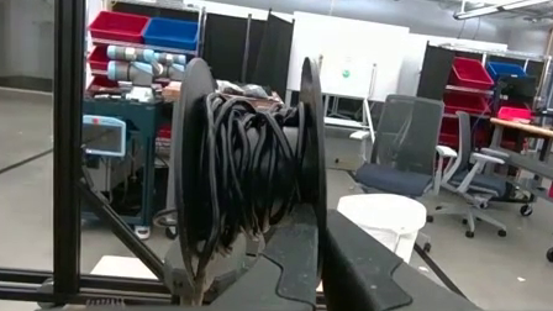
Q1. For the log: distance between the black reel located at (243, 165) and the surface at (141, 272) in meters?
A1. 0.81

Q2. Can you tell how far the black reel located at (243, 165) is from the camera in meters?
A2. 0.12

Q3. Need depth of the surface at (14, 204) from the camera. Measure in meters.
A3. 2.76

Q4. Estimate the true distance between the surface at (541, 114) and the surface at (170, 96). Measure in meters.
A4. 3.27

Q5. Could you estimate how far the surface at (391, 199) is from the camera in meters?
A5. 2.04

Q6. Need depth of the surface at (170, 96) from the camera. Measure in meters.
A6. 2.44

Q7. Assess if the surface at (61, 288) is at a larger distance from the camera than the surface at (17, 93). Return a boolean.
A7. false

